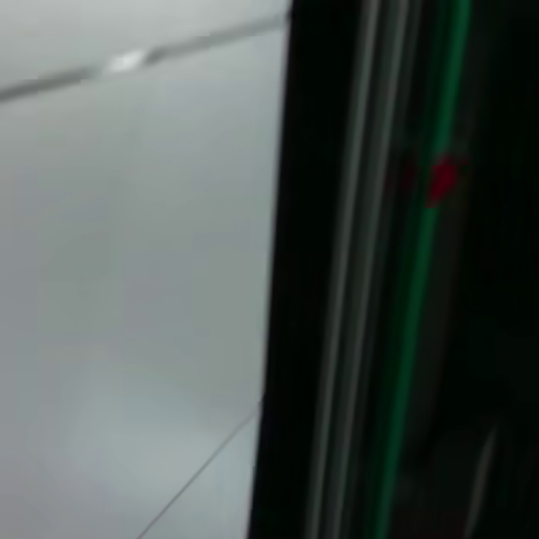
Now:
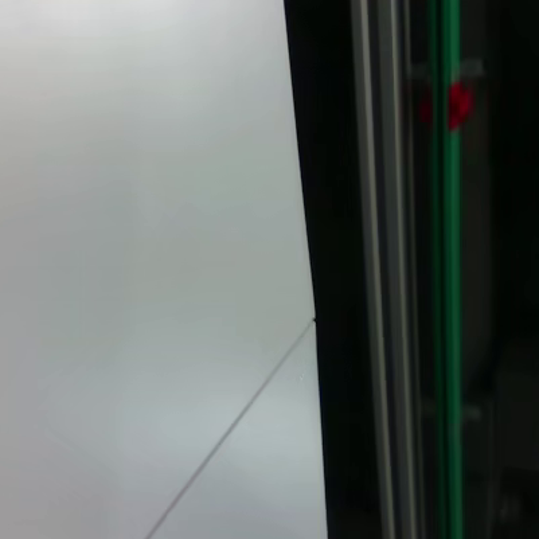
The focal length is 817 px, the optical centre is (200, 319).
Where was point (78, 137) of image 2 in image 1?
[31, 269]
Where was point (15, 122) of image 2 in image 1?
out of view
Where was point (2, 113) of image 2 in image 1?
out of view
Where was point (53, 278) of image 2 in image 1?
out of view
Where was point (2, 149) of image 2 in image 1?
out of view
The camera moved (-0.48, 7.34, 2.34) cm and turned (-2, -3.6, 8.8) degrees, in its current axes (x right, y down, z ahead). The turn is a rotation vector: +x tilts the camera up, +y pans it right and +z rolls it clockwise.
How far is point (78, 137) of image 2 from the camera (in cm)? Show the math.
In image 1: (31, 269)
Lens distortion: small
Without the rotation = (31, 269) rotated by (2, 3.6, -8.8) degrees = (76, 263)
Disparity in y = 263 - 137 = 126 px
Pixels from centre = 263 - 319 = -56 px
Depth = (focal length · move down - pixels from centre · move ahead) / disparity = (817 · 7.34 - (-56) · 2.34) / 126 = (5996.78 - (-131.04)) / 126 = 6127.82 / 126 = 48.6 cm
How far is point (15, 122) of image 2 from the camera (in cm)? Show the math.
In image 1: out of view, so can't triangulate
Estimated depth ≈ 43.6 cm
